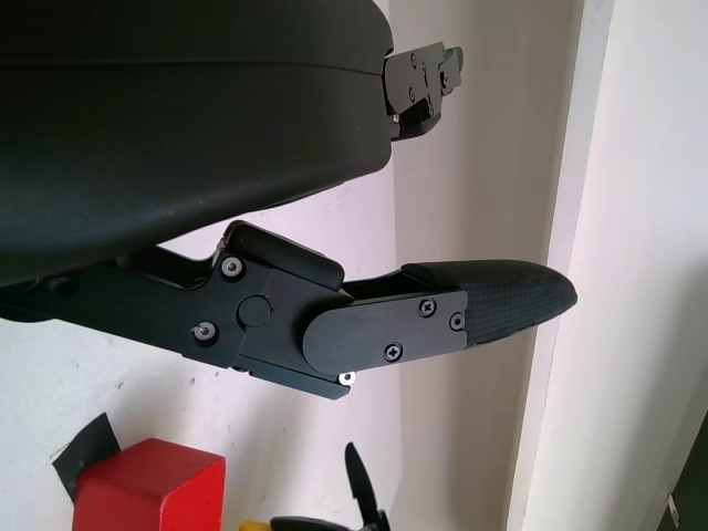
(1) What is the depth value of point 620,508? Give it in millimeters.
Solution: 739
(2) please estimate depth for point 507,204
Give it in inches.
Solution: 21.7
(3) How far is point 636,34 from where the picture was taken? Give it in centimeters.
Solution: 45.3
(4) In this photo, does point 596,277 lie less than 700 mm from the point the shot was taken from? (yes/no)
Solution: yes
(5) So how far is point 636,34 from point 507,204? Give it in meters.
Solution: 0.219
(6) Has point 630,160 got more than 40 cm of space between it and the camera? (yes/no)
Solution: yes
